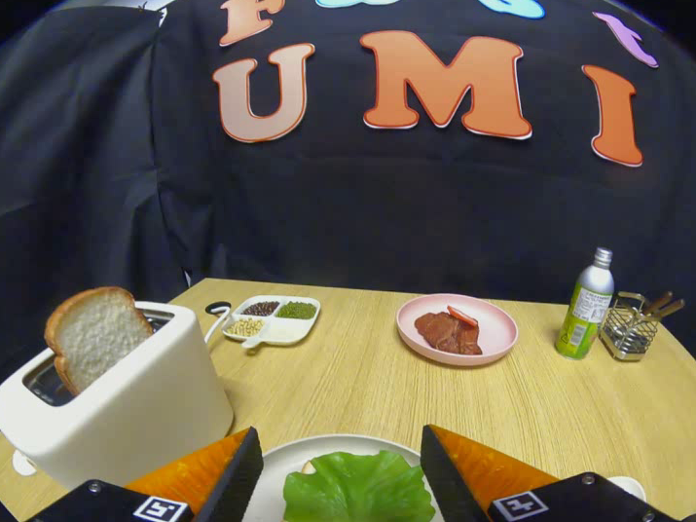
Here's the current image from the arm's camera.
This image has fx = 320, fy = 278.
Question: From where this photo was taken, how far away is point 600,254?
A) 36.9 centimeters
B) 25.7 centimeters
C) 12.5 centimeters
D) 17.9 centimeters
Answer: A) 36.9 centimeters

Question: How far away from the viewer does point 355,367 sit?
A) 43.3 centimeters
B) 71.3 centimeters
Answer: A) 43.3 centimeters

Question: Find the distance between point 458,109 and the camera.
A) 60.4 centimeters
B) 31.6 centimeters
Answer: A) 60.4 centimeters

